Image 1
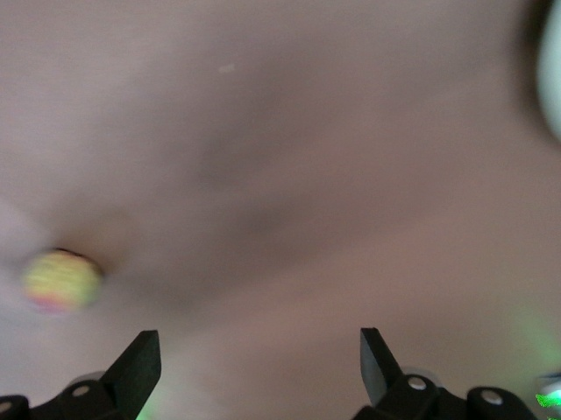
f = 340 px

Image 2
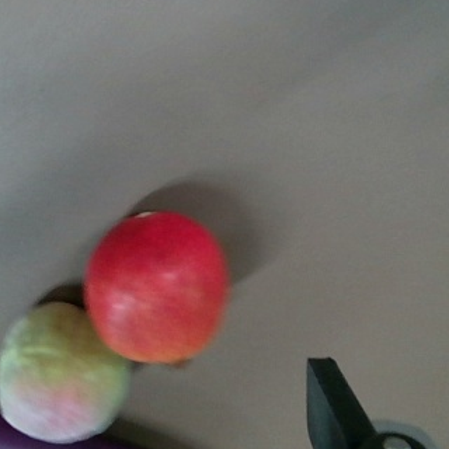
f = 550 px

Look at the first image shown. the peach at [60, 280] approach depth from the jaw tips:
23.7 cm
